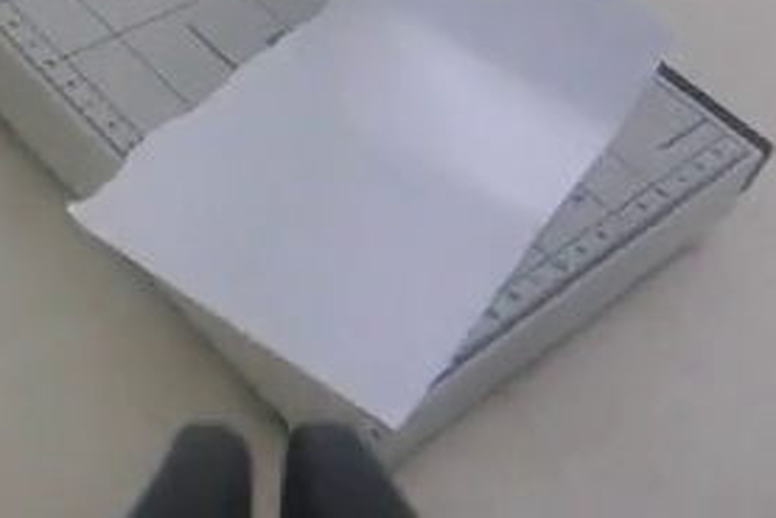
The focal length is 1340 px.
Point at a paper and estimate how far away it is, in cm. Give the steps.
Position in the image: (348, 203)
Edge pixels: (277, 44), (533, 239)
Apparent size = sqrt((533 - 277)**2 + (239 - 44)**2) = 322 px
Real size ~ 10.3 cm
Depth = focal length * real size / apparent size = 1340 * 10.3 / 322 = 42.9 cm
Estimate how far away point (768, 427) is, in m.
0.409
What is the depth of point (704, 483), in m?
0.392
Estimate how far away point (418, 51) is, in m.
0.440
